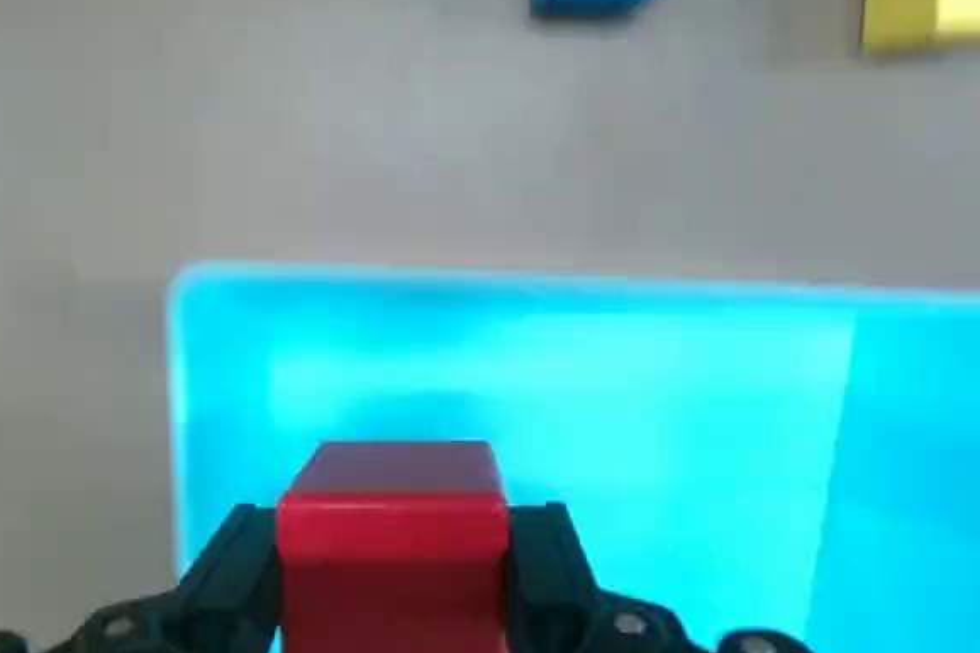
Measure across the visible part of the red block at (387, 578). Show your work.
Physical span ≈ 4.2 cm
Opposite edges: (280, 578), (502, 578)
Span in pixels = 502 − 280 = 222 px
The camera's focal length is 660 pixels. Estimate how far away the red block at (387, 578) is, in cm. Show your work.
Depth = focal length × physical span ÷ span in pixels = 660 × 4.2 ÷ 222 = 12.5 cm
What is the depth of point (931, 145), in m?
0.321
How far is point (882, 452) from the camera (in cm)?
31.6
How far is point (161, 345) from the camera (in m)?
0.329
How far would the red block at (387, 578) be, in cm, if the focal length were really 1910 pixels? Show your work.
Depth = focal length × physical span ÷ span in pixels = 1910 × 4.2 ÷ 222 = 36.1 cm
